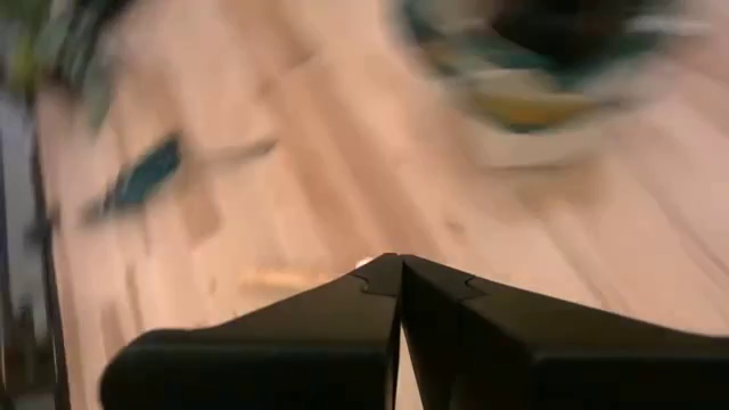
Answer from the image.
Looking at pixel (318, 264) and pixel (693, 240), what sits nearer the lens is pixel (693, 240).
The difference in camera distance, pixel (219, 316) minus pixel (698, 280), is ten centimetres.
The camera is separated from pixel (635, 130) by twenty-six centimetres.
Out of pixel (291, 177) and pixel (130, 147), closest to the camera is pixel (291, 177).
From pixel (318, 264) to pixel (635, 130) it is twenty-six centimetres.
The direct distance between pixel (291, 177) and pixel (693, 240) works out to thirty-one centimetres.
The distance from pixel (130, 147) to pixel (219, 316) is twenty-four centimetres.
